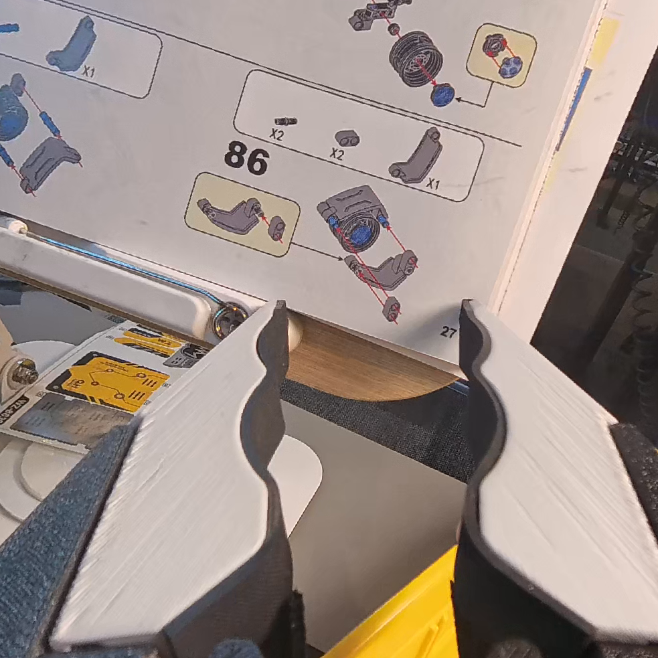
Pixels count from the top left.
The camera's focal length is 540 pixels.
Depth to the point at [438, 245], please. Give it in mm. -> 154 mm
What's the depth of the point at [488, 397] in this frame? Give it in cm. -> 9.7 cm
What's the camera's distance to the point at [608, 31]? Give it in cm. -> 14.7 cm
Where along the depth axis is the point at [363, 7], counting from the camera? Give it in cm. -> 15.9 cm
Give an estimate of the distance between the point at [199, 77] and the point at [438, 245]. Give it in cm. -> 8.5 cm
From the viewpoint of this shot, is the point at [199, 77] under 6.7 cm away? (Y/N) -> N
